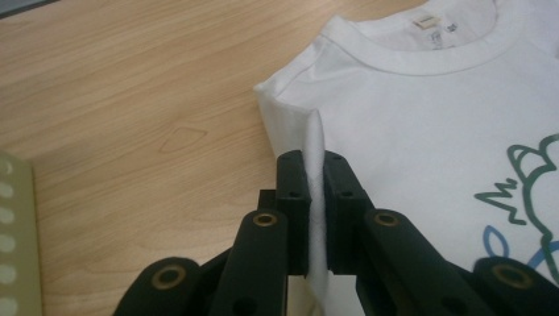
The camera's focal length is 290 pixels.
What's the distance from my viewpoint to the spot at pixel (326, 211) (centimetres)? Just the number.
8.8
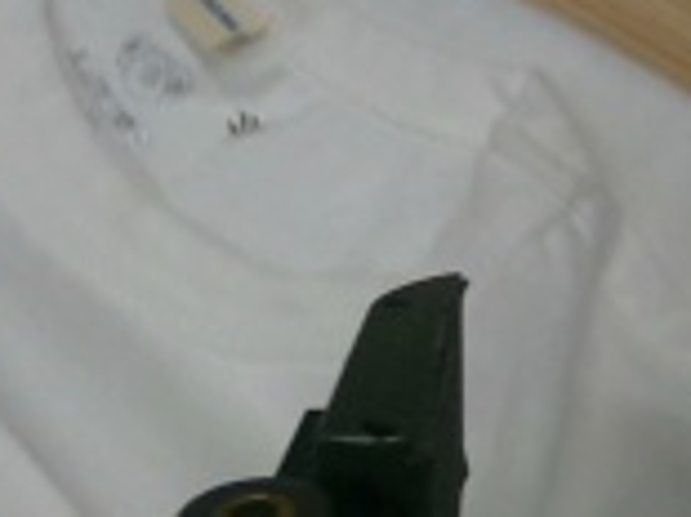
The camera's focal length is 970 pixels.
What's the distance from my viewpoint to the spot at pixel (140, 510) (centimetres)? Just the number.
13.2
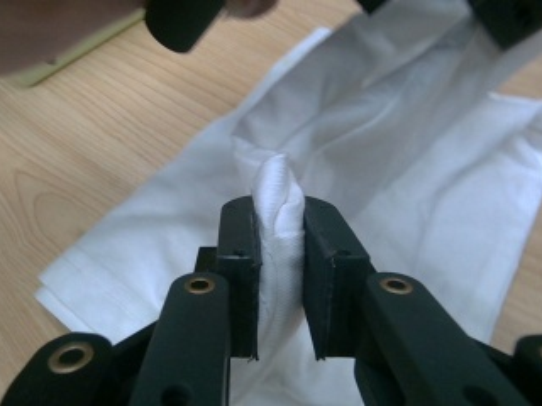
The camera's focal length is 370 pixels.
What's the distance from my viewpoint to the spot at pixel (473, 142) (centimetres)? Just the number.
20.3
